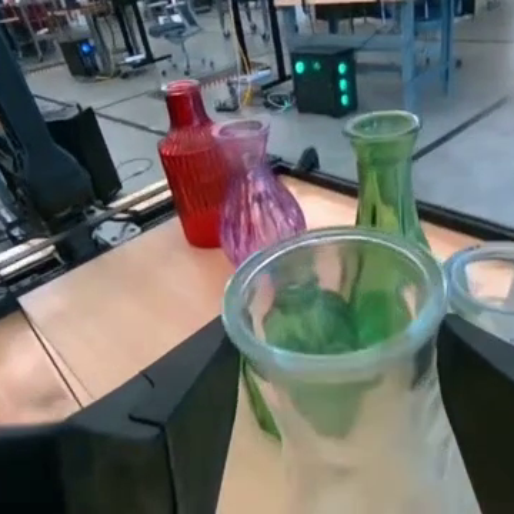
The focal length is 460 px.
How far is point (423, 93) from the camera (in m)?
3.634
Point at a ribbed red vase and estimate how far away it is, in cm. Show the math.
Position in the image: (187, 150)
Opposite edges: (168, 83), (218, 246)
Span in pixels = sqrt((218 - 168)**2 + (246 - 83)**2) = 170 px
True span ~ 13.3 cm
Depth = focal length * true span / span in pixels = 460 * 13.3 / 170 = 36.0 cm
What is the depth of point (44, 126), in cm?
56.4
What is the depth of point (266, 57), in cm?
438.2
